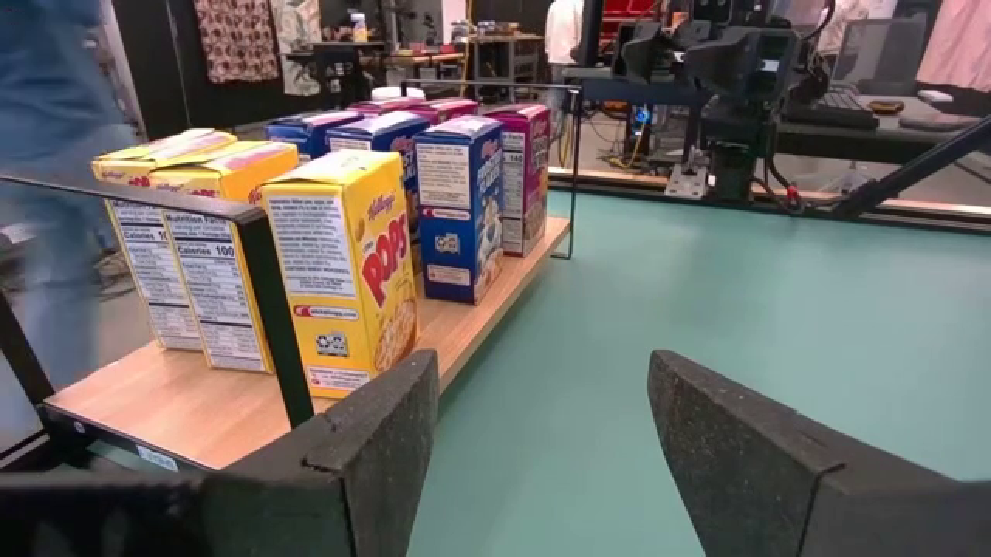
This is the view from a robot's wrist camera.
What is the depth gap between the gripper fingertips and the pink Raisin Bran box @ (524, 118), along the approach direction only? 31.9 cm in the pointing direction.
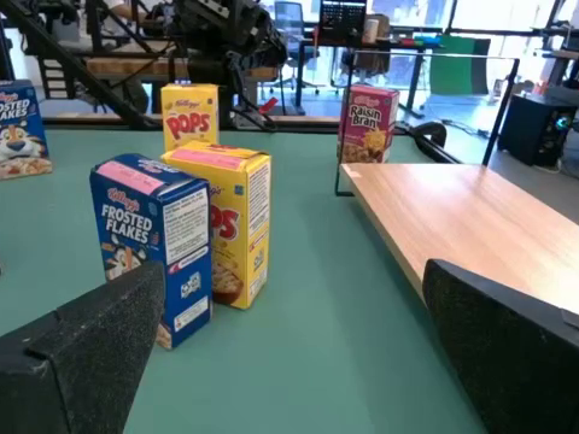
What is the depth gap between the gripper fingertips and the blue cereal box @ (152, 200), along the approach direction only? 12.7 cm in the pointing direction.
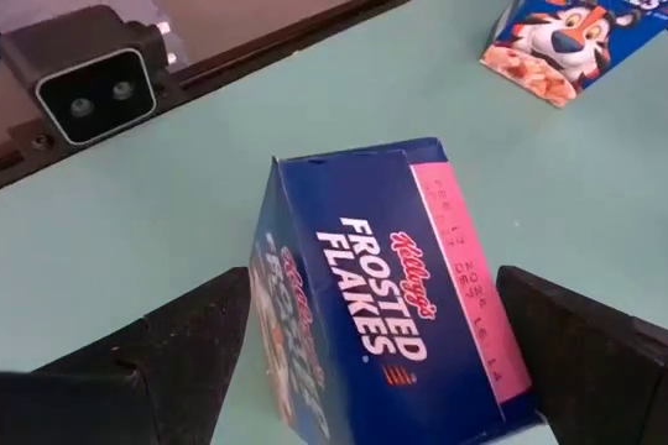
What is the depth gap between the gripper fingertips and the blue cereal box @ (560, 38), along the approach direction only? 19.3 cm in the pointing direction.
